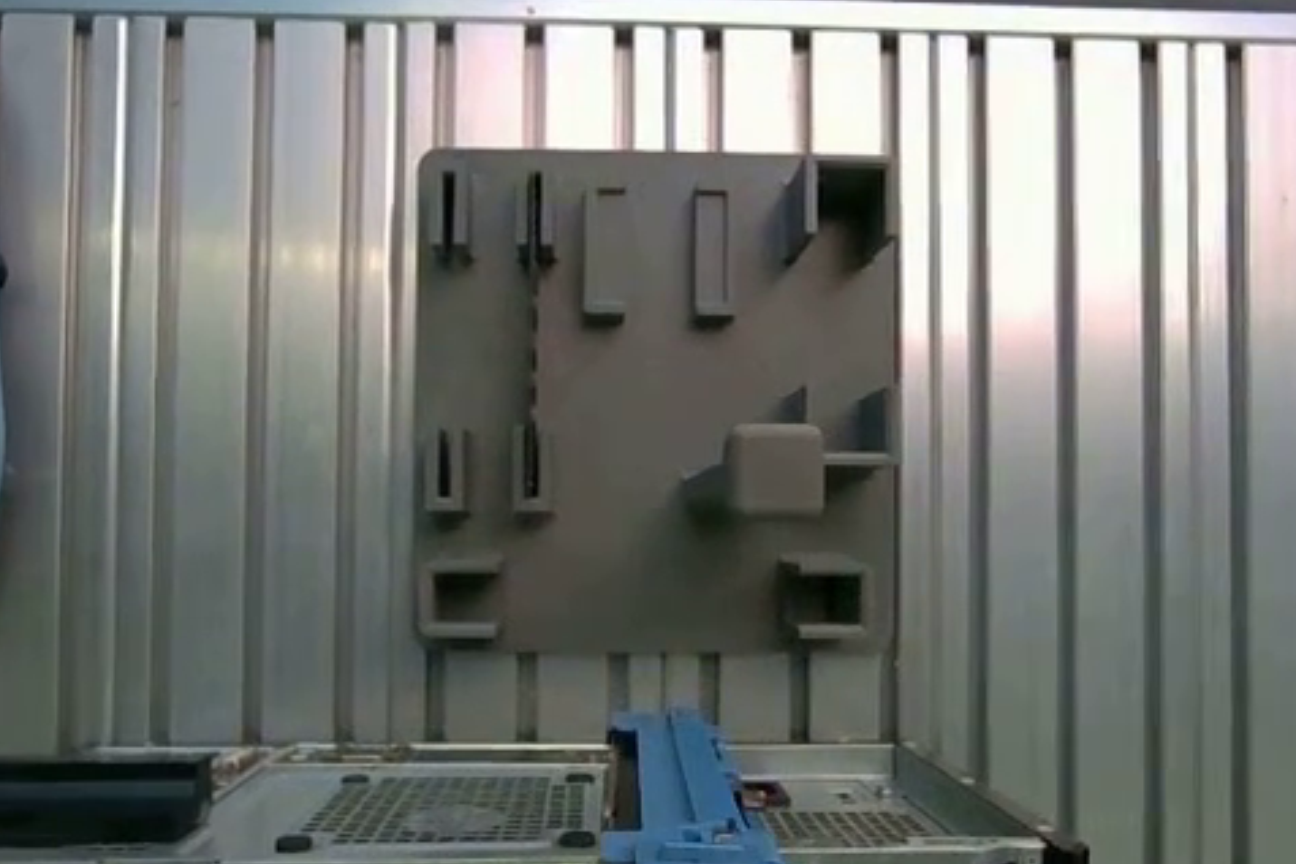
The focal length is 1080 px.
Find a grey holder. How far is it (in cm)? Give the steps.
Pixel: (661, 441)
Endpoints: (657, 156), (657, 650)
Apparent span = 650 - 156 = 494 px
Actual span ≈ 21.3 cm
Depth = focal length × actual span / apparent span = 1080 × 21.3 / 494 = 46.6 cm
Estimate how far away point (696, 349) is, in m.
0.463
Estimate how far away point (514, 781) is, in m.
0.384
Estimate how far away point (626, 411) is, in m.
0.463
